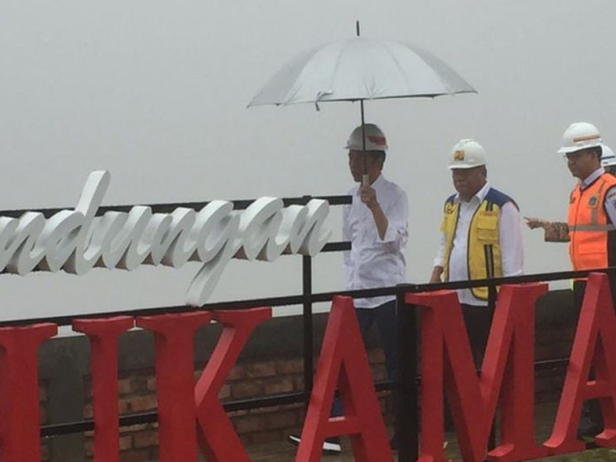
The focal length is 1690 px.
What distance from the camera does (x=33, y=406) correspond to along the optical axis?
18.4 feet

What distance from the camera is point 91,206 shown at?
5.73 meters

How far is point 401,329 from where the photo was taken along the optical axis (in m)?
6.69

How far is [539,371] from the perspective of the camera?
33.2ft

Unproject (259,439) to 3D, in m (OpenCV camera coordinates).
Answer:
(-0.26, 1.11, 8.97)

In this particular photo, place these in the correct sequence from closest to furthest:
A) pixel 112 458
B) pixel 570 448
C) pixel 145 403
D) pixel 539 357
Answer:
pixel 112 458 → pixel 570 448 → pixel 145 403 → pixel 539 357

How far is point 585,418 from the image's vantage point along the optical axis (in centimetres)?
932

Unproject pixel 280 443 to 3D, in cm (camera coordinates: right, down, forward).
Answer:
(-15, 113, 901)

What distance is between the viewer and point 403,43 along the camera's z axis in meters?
7.96

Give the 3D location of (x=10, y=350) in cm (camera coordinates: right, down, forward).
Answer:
(-97, 39, 553)

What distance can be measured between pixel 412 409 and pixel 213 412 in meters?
1.00

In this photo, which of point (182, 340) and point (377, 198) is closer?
point (182, 340)

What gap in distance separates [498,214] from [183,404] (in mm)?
3048

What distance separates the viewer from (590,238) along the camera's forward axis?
8.75 meters

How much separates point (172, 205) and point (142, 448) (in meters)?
2.82

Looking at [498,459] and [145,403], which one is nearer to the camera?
[498,459]

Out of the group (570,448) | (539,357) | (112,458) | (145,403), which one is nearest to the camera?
(112,458)

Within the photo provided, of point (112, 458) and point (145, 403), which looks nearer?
point (112, 458)

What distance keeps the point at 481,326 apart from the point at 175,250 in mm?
3207

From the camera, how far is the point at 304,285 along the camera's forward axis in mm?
6872

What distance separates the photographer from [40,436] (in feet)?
18.6

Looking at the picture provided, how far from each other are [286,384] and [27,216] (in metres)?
3.60

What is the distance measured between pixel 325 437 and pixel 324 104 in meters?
3.03
